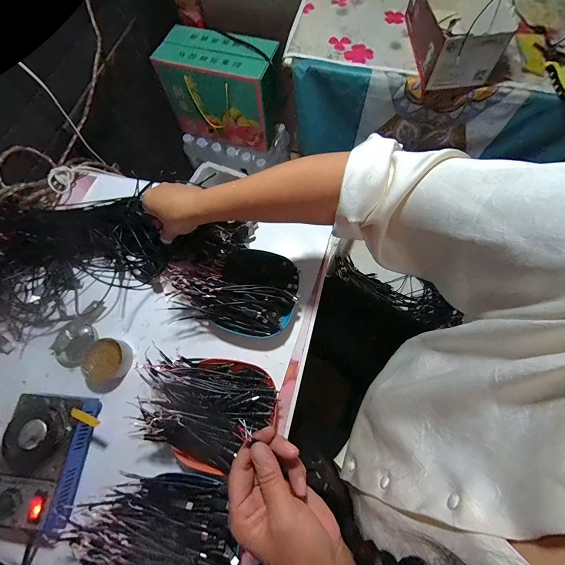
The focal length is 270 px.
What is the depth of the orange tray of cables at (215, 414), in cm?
37.3
